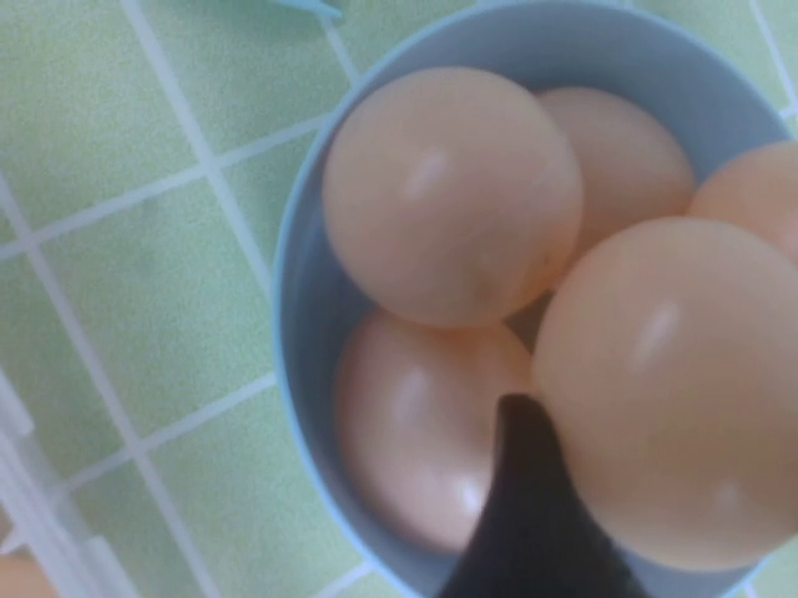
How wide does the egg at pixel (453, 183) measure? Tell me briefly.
Close to 4.1 cm.
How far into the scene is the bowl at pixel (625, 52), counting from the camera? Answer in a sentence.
The bowl at pixel (625, 52) sits about 15.4 cm away.
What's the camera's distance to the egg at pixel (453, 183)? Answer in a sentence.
The camera is 11.4 cm from the egg at pixel (453, 183).
